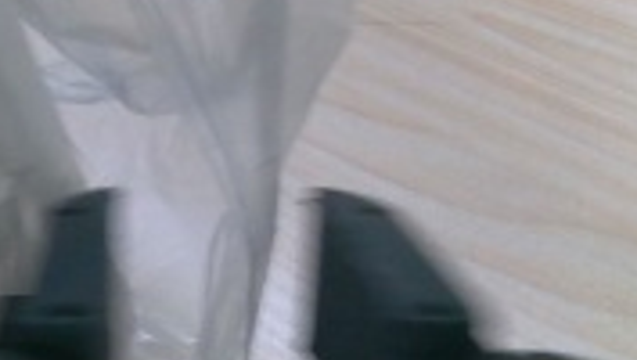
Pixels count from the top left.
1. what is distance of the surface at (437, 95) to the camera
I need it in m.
The range from the camera to the surface at (437, 95) is 0.265 m.
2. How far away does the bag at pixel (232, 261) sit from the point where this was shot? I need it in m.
The distance from the camera to the bag at pixel (232, 261) comes out to 0.233 m.
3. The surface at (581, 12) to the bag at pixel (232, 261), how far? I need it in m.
The surface at (581, 12) and the bag at pixel (232, 261) sit about 0.144 m from each other.
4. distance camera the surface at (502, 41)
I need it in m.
The depth at the surface at (502, 41) is 0.276 m.
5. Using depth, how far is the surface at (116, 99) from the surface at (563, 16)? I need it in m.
The segment joining the surface at (116, 99) and the surface at (563, 16) has a length of 0.149 m.
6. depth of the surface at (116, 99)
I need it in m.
From the look of it, the surface at (116, 99) is 0.250 m from the camera.
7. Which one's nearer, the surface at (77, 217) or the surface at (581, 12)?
For the surface at (77, 217) versus the surface at (581, 12), closer to the camera is the surface at (77, 217).
